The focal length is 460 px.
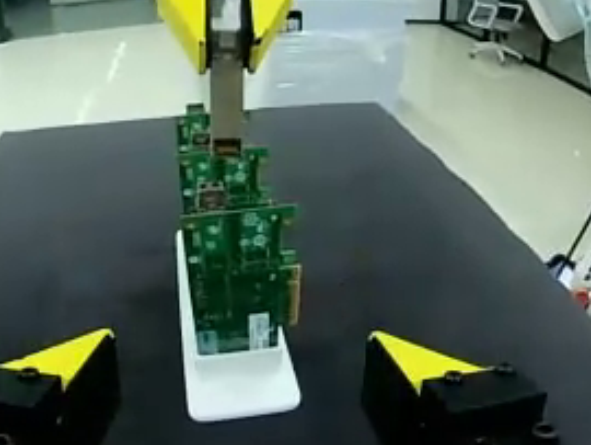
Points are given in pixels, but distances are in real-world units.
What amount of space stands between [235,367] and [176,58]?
13.267 ft

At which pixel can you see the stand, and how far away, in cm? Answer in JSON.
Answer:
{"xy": [244, 378], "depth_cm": 32.8}

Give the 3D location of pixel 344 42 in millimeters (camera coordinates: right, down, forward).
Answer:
(290, -999, 2444)

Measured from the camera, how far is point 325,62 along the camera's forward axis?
2.460 metres

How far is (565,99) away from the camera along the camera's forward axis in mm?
3478

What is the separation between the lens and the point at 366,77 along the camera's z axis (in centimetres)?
259.6

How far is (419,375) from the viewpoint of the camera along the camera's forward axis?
8.9 centimetres

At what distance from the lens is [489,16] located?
171.31 inches

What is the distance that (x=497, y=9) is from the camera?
4.356 m

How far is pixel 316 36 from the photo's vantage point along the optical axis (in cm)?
236.8

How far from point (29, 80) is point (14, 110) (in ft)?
2.582

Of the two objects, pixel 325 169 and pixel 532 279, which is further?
pixel 325 169

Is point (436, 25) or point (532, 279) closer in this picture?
point (532, 279)

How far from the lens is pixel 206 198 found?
25.2 cm

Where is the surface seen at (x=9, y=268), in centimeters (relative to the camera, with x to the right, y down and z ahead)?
(-29.3, 5.6, 41.2)

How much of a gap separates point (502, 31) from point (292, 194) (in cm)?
510.6

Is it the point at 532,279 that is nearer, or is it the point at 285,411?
the point at 285,411

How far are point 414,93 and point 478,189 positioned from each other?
1.427 meters
